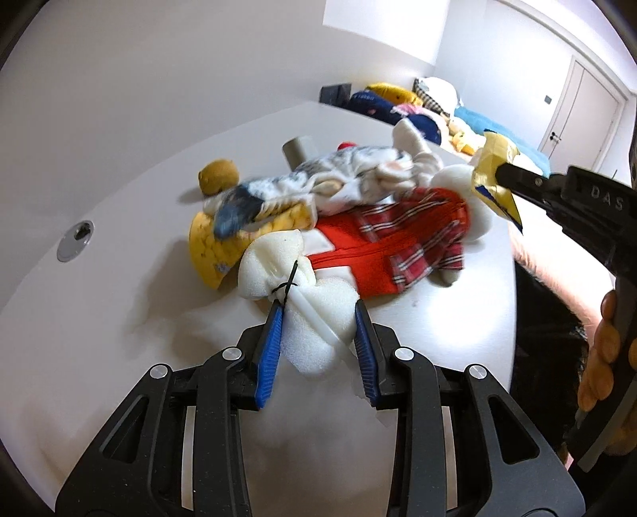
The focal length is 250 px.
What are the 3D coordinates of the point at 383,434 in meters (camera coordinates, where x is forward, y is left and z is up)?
(0.125, -0.042, -0.118)

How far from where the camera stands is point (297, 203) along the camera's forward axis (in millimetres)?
167

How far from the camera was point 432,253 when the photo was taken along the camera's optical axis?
0.653 feet

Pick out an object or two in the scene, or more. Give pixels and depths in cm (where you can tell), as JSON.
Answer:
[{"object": "black cable tie", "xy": [287, 283]}, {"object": "white foam scrap", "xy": [315, 310], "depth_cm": 11.0}, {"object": "yellow corn-print bag", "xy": [211, 251], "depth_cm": 15.0}, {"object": "wrapper", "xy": [493, 175], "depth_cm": 13.6}]

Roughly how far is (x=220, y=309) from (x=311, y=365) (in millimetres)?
96

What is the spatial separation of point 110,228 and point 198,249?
161 millimetres

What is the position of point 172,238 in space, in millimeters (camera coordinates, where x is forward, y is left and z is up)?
(203, 140, 14)

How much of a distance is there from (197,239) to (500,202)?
0.20 metres

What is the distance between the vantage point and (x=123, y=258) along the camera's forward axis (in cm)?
17.9

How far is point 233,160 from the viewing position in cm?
30.4

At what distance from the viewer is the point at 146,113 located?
8.72 inches

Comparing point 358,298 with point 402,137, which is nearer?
point 358,298

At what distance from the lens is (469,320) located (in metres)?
0.19

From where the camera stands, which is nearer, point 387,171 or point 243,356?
point 243,356

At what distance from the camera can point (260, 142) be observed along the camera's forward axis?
34.6 centimetres

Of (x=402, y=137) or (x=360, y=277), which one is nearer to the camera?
(x=360, y=277)

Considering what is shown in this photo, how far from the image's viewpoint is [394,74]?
951 mm

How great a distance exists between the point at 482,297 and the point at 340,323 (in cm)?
18.6
